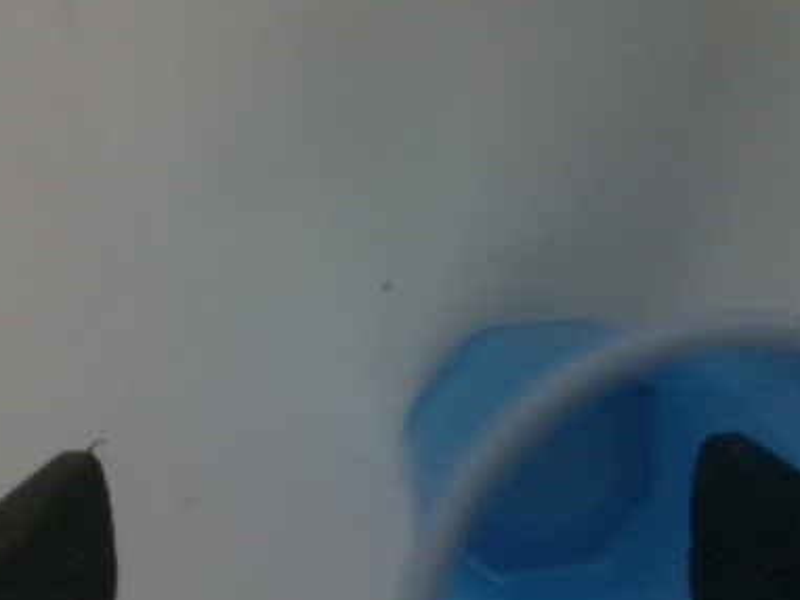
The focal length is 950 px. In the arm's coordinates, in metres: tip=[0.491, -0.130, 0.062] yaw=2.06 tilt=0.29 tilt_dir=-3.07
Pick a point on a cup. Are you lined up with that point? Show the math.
Cup: at (540, 426)
Spot straight below the gripper: (361, 396)
Error right in the image: about 0.032 m
Error up in the image: about -0.007 m
Image right, in the arm's axes = (cos(yaw), sin(yaw)) = (cos(2.06), sin(2.06)) = (-0.470, 0.883)
Image up, in the arm's axes = (-sin(yaw), cos(yaw)) = (-0.883, -0.470)
Move = error right * image right + error up * image up = 0.032 * (-0.470, 0.883) + (-0.007) * (-0.883, -0.470) = (-0.009, 0.032) m
Goal = tip + move = (0.491, -0.130) + (-0.009, 0.032) = (0.482, -0.098) m
Distance to move = sqrt((-0.009)^2 + 0.032^2) = 0.033 m
Lined up (within 0.02 m)? 0.033 >= 0.02, so no
